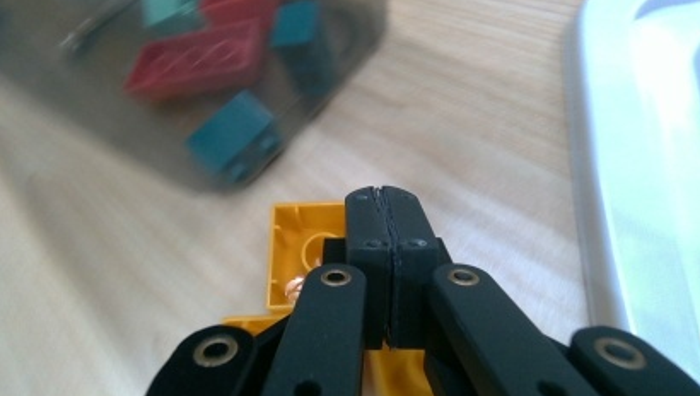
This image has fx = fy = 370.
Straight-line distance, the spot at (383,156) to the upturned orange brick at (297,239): 47mm.
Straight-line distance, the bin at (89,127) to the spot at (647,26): 257mm.
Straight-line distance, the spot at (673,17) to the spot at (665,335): 113mm.
